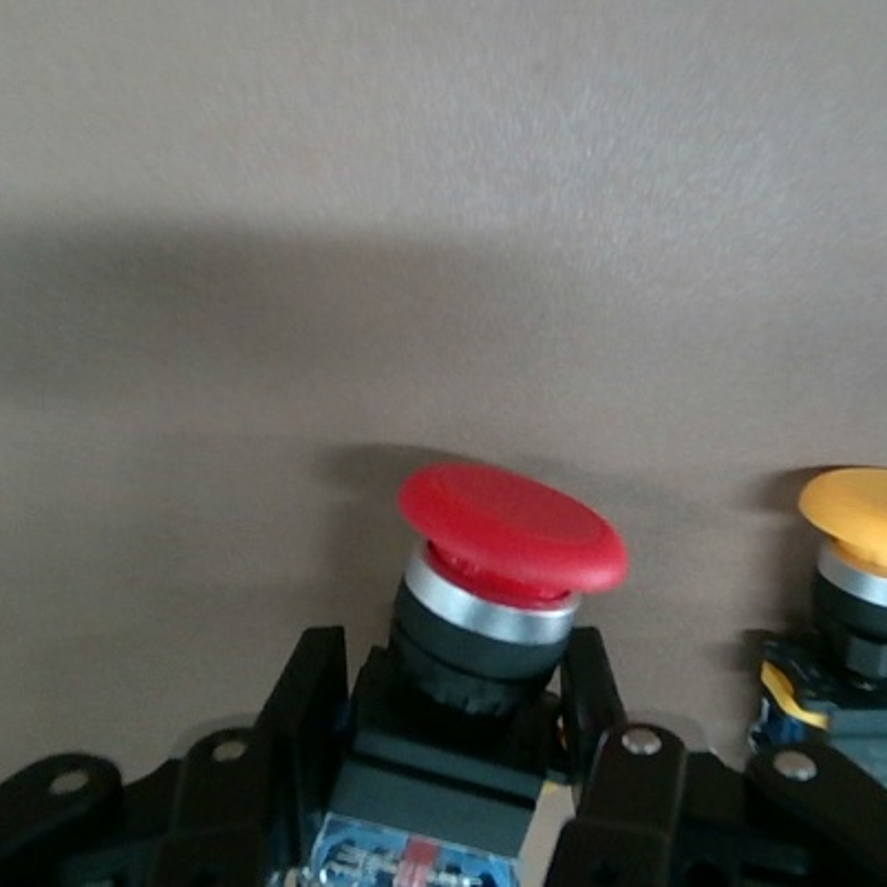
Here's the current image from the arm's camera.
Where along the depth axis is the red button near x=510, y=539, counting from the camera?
12.5 centimetres.

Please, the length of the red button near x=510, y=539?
3.6 centimetres.

